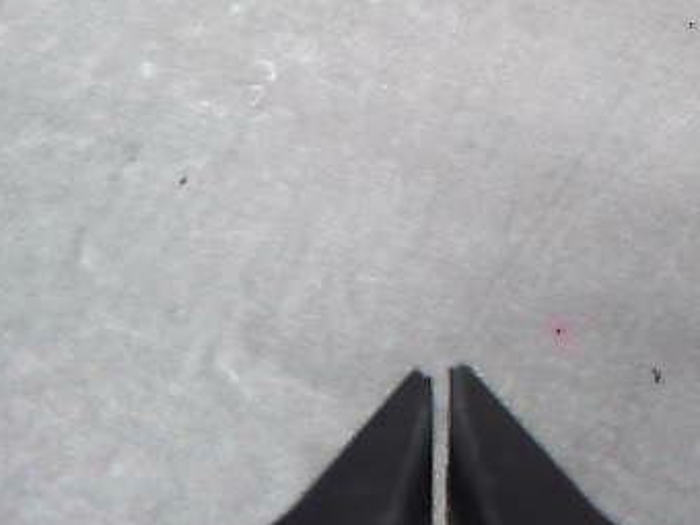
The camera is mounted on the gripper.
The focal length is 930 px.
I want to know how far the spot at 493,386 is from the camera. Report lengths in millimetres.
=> 332mm
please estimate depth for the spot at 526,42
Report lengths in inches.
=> 14.9in
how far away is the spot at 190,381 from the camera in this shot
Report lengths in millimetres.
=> 346mm
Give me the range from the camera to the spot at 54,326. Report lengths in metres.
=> 0.360m
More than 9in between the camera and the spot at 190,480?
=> Yes
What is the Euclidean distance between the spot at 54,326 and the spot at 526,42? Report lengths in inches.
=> 8.5in
